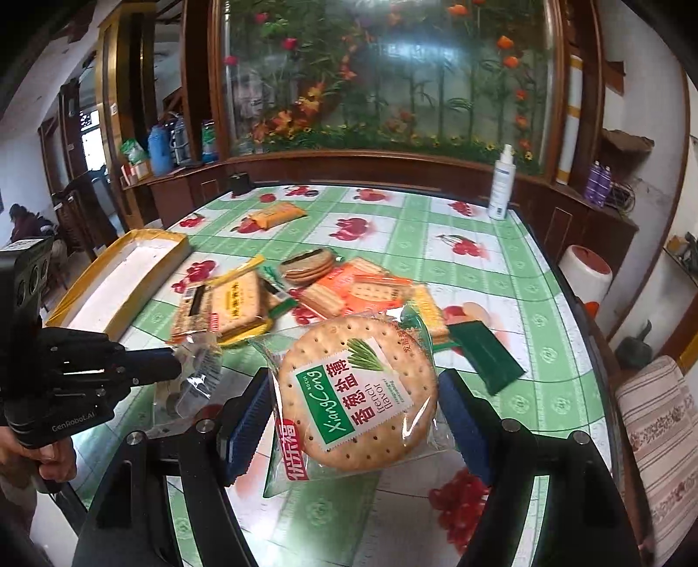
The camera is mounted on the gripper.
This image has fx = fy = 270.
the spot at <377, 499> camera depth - 16 centimetres
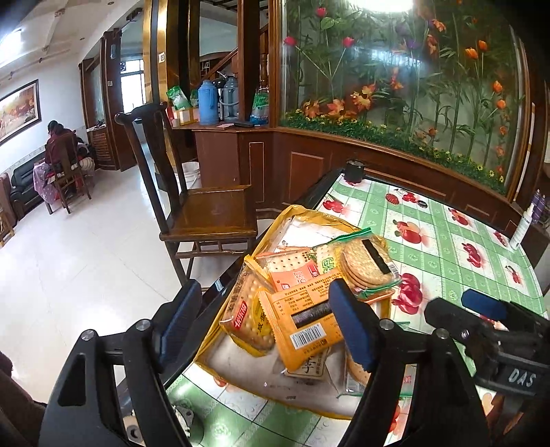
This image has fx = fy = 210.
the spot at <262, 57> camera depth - 120 centimetres
